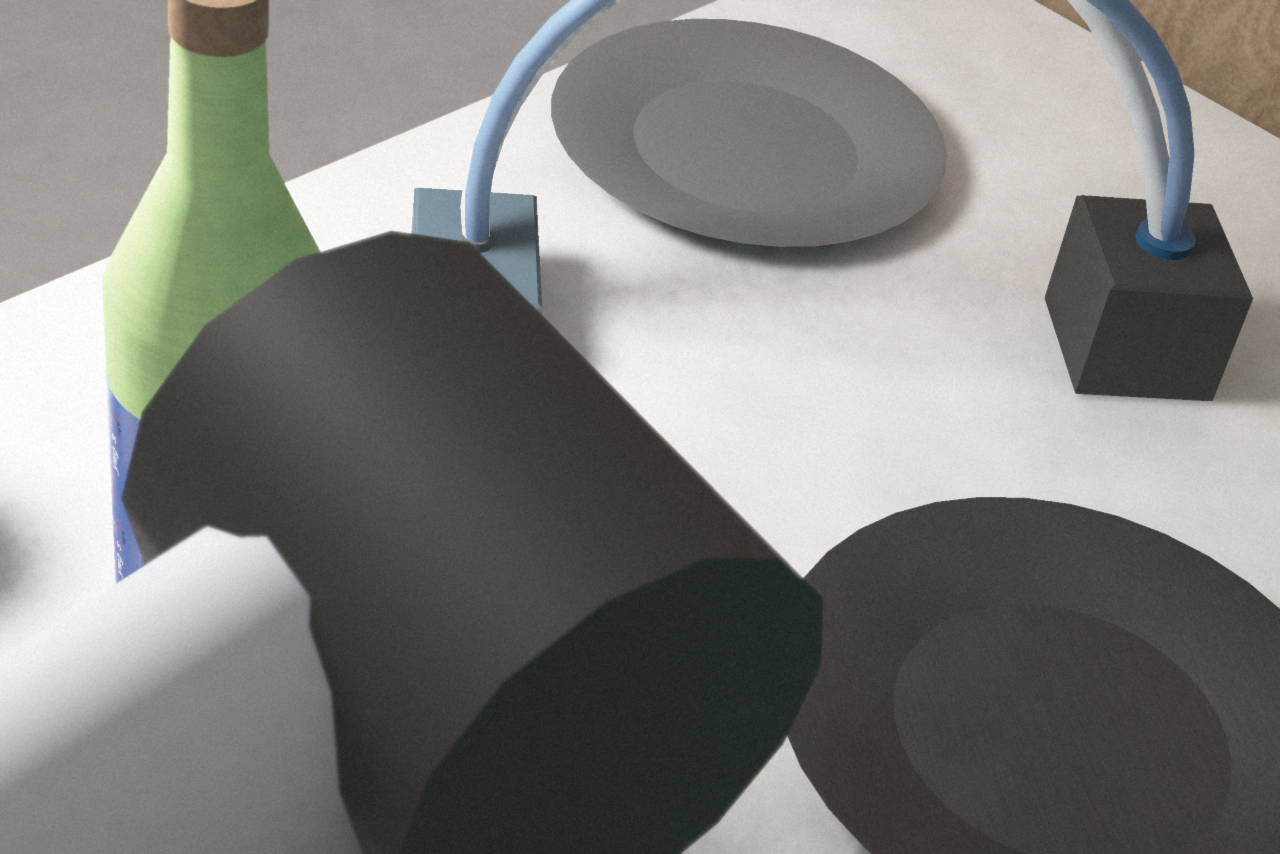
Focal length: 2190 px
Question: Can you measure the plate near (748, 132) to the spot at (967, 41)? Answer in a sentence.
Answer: The distance from the plate near (748, 132) to the spot at (967, 41) is 18.5cm.

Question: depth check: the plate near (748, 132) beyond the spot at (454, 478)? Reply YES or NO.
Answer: YES

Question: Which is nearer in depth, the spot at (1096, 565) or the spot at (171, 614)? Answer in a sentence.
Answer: Looking at the spot at (1096, 565) and the spot at (171, 614), the camera sits closer to the spot at (171, 614).

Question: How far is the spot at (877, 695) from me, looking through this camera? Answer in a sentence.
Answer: From where the picture was taken, the spot at (877, 695) is about 87.2cm away.

